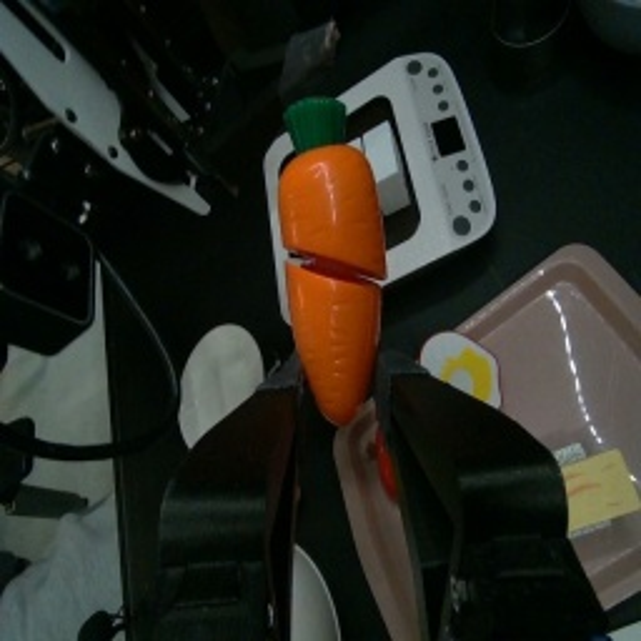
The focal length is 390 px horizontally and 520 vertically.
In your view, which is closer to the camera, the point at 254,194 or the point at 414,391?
the point at 414,391

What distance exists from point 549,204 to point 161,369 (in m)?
0.38

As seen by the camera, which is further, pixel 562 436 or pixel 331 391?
pixel 562 436

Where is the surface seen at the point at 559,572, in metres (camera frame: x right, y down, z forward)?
(0.042, 0.033, 0.068)

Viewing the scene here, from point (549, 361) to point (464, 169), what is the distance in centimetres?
12.2

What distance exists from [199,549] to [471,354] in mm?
236

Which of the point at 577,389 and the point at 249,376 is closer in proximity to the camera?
the point at 577,389

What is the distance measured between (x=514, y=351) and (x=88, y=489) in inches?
58.83

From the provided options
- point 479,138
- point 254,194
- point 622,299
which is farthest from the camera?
point 254,194

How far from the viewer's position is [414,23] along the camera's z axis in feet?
1.30

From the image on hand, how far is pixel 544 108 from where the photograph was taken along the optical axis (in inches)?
12.26

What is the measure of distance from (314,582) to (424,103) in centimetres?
29.6

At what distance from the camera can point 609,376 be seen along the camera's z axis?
0.809 ft

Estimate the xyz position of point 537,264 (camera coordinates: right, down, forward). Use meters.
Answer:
(0.156, -0.030, 0.285)

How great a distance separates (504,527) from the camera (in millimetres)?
71

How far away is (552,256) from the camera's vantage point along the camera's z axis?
0.891 ft

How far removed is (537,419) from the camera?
257 mm

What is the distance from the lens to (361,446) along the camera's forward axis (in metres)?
0.31

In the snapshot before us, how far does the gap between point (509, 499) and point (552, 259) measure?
24.2 cm

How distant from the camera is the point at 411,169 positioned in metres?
0.31

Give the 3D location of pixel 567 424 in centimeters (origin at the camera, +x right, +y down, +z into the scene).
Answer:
(15.6, 5.1, 25.0)

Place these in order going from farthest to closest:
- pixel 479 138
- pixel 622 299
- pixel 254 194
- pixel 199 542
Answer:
pixel 254 194 → pixel 479 138 → pixel 622 299 → pixel 199 542

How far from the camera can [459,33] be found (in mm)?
367
